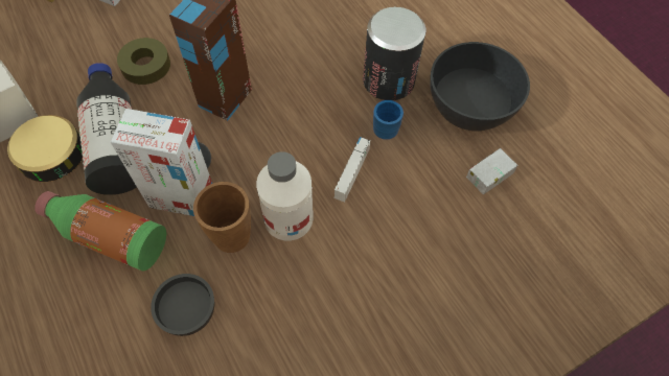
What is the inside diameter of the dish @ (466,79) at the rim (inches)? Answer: 5 inches
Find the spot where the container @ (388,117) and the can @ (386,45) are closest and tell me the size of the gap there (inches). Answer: 1 inch
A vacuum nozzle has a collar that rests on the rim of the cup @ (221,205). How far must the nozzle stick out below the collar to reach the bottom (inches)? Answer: 3 inches
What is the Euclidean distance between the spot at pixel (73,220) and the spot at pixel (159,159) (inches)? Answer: 6 inches
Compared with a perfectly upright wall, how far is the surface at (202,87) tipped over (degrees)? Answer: 0°
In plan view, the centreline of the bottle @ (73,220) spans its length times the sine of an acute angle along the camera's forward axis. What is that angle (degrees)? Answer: 23°
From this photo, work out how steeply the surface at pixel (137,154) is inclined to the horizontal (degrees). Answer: 90°
